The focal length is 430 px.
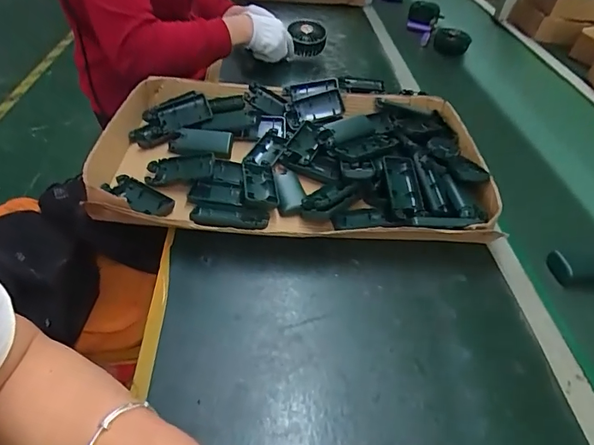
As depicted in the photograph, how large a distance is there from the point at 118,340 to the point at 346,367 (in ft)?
1.126

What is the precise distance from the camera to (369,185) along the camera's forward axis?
583mm

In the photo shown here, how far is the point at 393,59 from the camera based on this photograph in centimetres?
105.0

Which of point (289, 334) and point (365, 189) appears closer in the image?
point (289, 334)

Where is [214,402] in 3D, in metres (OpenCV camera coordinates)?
(-0.073, 0.160, 0.384)

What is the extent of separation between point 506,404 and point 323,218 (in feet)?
0.904

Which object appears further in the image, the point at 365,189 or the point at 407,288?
the point at 365,189

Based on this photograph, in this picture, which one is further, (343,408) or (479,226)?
(479,226)

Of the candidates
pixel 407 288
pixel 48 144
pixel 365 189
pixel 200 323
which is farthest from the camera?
pixel 48 144

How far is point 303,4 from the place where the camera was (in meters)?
1.207

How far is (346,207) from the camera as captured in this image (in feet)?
1.858

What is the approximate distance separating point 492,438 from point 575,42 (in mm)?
1211

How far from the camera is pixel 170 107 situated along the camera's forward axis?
0.676 m

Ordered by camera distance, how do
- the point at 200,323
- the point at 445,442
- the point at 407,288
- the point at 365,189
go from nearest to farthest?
1. the point at 445,442
2. the point at 200,323
3. the point at 407,288
4. the point at 365,189

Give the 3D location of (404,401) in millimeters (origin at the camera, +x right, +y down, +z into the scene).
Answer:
(99, 165, 398)

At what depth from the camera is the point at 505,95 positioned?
1172 millimetres

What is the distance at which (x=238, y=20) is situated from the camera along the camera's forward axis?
0.828 m

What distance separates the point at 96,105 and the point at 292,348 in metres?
0.675

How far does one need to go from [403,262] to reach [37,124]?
185.9 centimetres

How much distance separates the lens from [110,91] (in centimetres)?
79.4

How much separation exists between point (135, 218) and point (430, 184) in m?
0.385

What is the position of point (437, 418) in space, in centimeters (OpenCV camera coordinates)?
(12.7, 17.7, 38.9)

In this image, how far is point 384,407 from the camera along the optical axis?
0.394m
